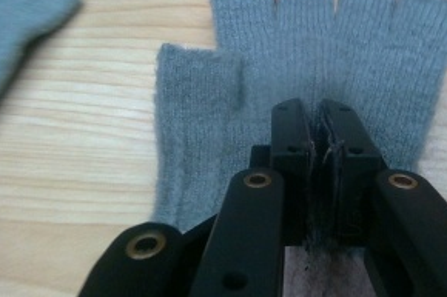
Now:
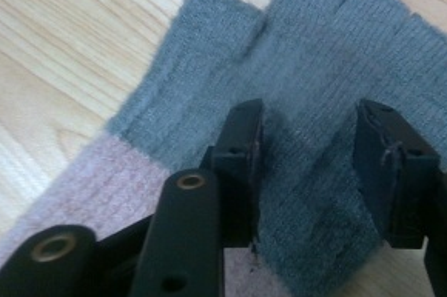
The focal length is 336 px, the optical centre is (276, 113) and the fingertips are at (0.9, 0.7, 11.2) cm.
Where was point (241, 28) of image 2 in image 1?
[225, 76]
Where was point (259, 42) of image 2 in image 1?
[243, 82]
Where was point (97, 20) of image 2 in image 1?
[94, 147]
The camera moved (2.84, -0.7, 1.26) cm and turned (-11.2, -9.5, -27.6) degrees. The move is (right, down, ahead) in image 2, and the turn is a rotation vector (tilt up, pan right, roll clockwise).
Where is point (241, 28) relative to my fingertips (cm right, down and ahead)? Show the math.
In image 1: (225, 76)
Lens distortion: small
With the camera's turn undone = (225, 76) rotated by (11.2, 9.5, 27.6) degrees = (318, 3)
Disparity in x = 318 - 241 = 77 px
Pixels from centre = 318 - 276 = 42 px
Depth = (focal length * move right - pixels from centre * move ahead) / disparity = (336 * 2.84 - 42 * 1.26) / 77 = (954.24 - 52.92) / 77 = 901.32 / 77 = 11.7 cm
Right of the camera = (x - centre x) * depth / focal length = (241 - 276) * 11.7 / 336 = -1.2 cm
Down from the camera = (y - centre y) * depth / focal length = (28 - 113) * 11.7 / 336 = -3.0 cm
Offset = (right, down, depth) - fingertips = (-1.2, -3.0, 11.7) - (0.9, 0.7, 11.2) = (-2.1, -3.7, 0.5) cm
Would the fingertips close on that exact spot? no
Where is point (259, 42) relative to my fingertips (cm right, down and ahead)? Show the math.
In image 1: (243, 82)
Lens distortion: small
With the camera's turn undone = (243, 82) rotated by (11.2, 9.5, 27.6) degrees = (332, 17)
Disparity in x = 332 - 259 = 73 px
Pixels from centre = 332 - 276 = 56 px
Depth = (focal length * move right - pixels from centre * move ahead) / disparity = (336 * 2.84 - 56 * 1.26) / 73 = (954.24 - 70.56) / 73 = 883.68 / 73 = 12.1 cm
Right of the camera = (x - centre x) * depth / focal length = (259 - 276) * 12.1 / 336 = -0.6 cm
Down from the camera = (y - centre y) * depth / focal length = (42 - 113) * 12.1 / 336 = -2.6 cm
Offset = (right, down, depth) - fingertips = (-0.6, -2.6, 12.1) - (0.9, 0.7, 11.2) = (-1.5, -3.3, 0.9) cm
Would the fingertips close on that exact spot? no
